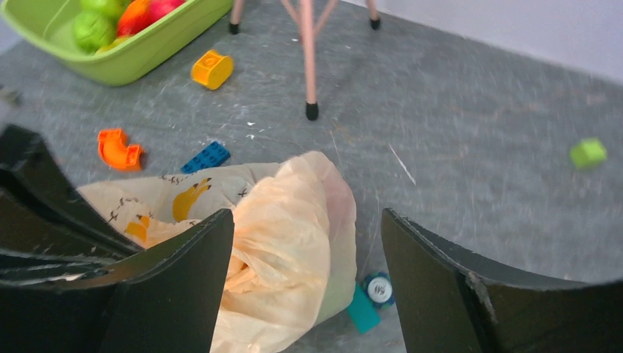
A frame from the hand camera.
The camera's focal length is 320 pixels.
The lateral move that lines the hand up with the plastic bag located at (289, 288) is 13 millimetres left.
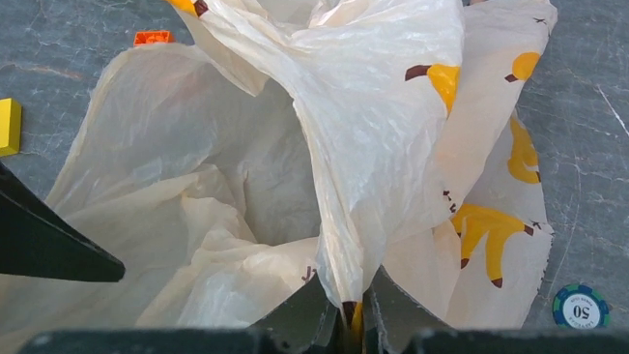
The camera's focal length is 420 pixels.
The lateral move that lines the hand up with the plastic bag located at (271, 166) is 67 millimetres left.
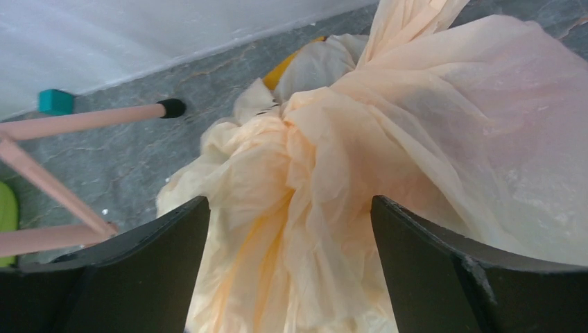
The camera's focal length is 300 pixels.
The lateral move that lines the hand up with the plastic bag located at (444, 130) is 72 millimetres right.
